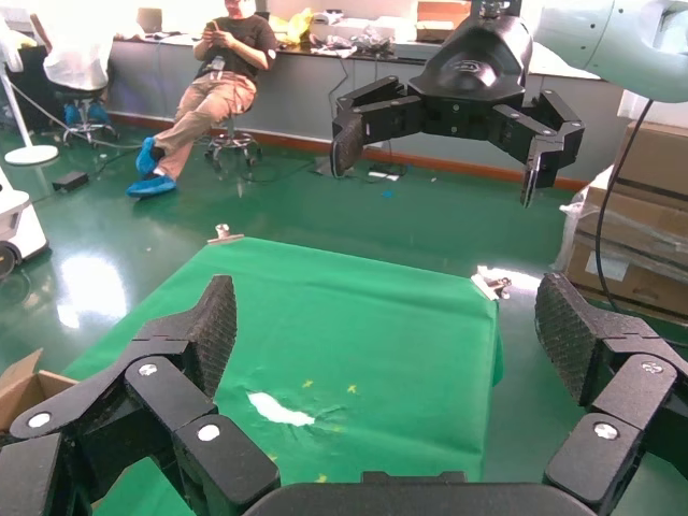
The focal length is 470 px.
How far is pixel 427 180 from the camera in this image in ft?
10.570

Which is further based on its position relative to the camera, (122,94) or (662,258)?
(122,94)

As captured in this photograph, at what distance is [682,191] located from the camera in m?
1.660

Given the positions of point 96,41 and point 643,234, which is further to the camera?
point 96,41

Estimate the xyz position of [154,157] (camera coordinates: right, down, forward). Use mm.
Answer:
(-1221, -646, 3045)

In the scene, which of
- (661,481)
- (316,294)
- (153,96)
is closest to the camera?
(316,294)

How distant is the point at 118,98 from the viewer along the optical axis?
399.7 cm

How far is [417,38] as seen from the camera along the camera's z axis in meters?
3.092

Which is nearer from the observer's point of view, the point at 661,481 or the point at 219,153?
the point at 661,481

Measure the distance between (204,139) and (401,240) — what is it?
197.7 cm

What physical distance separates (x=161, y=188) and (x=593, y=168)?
2720mm

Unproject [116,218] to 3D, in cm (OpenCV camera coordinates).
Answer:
(-130.2, -22.4, 271.0)

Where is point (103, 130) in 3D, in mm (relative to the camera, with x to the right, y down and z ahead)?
(-2003, -1062, 3950)

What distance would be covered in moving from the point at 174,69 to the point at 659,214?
3.401 metres

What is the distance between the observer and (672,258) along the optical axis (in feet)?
5.757

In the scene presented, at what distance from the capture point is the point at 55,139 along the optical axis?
3.748m

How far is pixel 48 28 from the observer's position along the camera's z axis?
3392mm

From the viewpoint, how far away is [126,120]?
13.408ft

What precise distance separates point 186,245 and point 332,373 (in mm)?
1999

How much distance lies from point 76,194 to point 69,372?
2682 mm

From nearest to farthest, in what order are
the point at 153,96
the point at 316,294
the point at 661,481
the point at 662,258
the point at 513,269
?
1. the point at 316,294
2. the point at 661,481
3. the point at 662,258
4. the point at 513,269
5. the point at 153,96

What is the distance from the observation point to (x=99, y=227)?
2.627 meters

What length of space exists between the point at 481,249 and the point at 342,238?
29.30 inches
